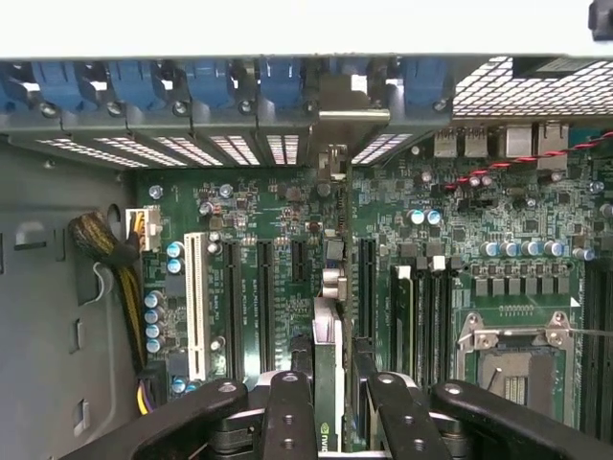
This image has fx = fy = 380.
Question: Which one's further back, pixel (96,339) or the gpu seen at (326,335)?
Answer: pixel (96,339)

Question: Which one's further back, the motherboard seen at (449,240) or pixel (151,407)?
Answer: motherboard seen at (449,240)

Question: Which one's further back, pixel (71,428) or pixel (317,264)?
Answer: pixel (317,264)

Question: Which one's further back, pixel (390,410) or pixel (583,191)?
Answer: pixel (583,191)

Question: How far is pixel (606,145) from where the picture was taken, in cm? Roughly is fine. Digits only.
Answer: 23

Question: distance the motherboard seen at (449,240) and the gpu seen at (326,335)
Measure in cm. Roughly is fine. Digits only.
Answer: 12

